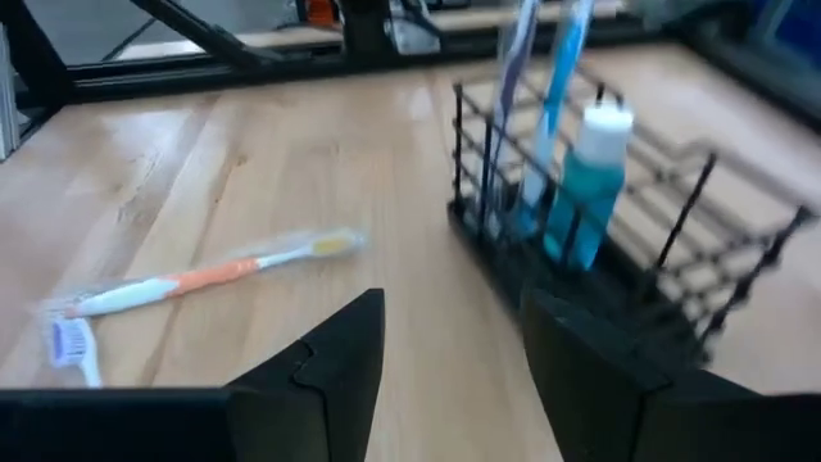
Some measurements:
Question: From the viewpoint of someone facing the lens, which side is the orange-handled toothbrush at (193, 282) on when compared to the upright teal toothpaste tube at (588, 180), right or left?
(A) left
(B) right
Answer: B

Question: Dragging the orange-handled toothbrush at (193, 282) to the right in the image: away from the centre or toward the centre?
(A) toward the centre
(B) away from the centre
Answer: A

Question: If a vertical line through the gripper splits the frame and I delete the piece lacking the upright teal toothpaste tube at (588, 180), is it the left or right piece that gets deleted?
(A) left
(B) right
Answer: A

